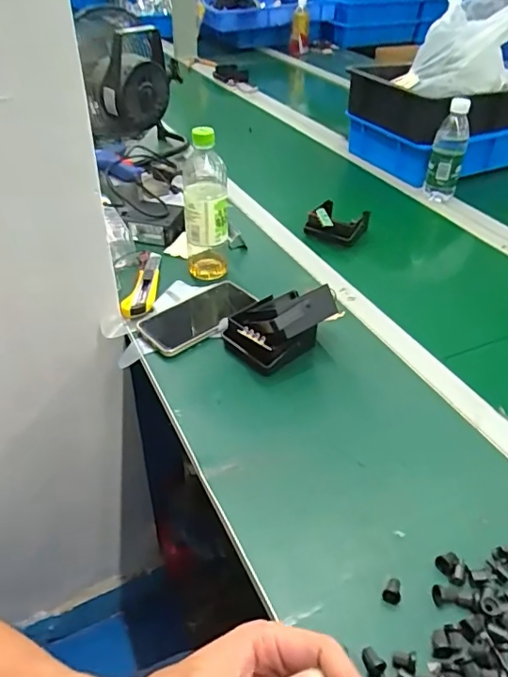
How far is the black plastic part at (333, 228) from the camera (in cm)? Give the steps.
Endpoints: (307, 215), (366, 232)
Real size ≈ 10.9 cm
Size in the image = √((366 − 307)² + (232 − 215)²) = 61 px
Focal length ≈ 530 px
Depth = focal length × real size / size in the image = 530 × 10.9 / 61 = 94.7 cm
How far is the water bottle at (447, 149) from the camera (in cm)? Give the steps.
Endpoints: (462, 97), (434, 201)
Real size ≈ 20.6 cm
Size in the image = √((462 − 434)² + (201 − 97)²) = 108 px
Depth = focal length × real size / size in the image = 530 × 20.6 / 108 = 101.1 cm
